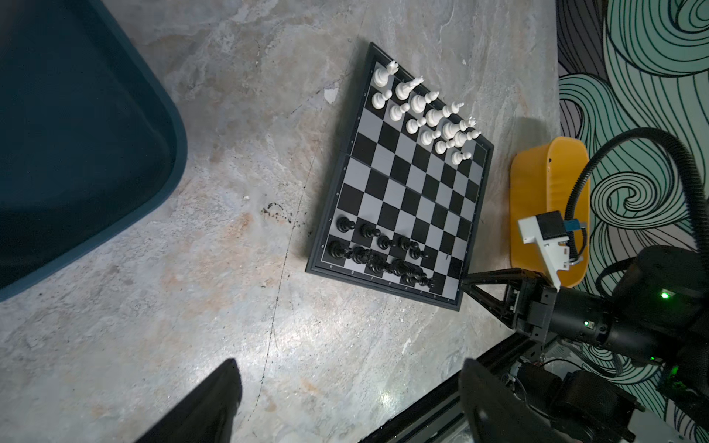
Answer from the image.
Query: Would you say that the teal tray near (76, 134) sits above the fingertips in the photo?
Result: yes
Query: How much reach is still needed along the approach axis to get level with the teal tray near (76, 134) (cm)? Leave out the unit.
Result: 13.2
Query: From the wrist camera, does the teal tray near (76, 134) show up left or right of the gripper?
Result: left
